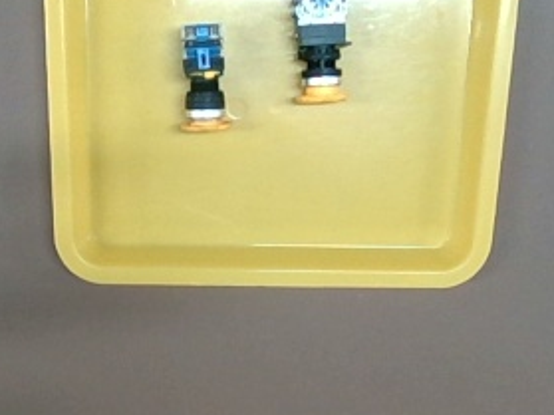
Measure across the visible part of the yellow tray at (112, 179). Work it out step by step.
Real size: about 33.4 cm
Opposite edges: (48, 98), (507, 105)
Size in the image = sqrt((507 - 48)^2 + (105 - 98)^2) = 459 px
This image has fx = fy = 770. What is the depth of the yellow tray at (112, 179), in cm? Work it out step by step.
Distance = focal length * real size / size in the image = 770 * 33.4 / 459 = 56.0 cm
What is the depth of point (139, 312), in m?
0.62
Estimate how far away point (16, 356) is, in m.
0.63
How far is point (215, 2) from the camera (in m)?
0.56
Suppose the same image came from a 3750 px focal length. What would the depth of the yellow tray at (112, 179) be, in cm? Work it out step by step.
Distance = focal length * real size / size in the image = 3750 * 33.4 / 459 = 272.9 cm
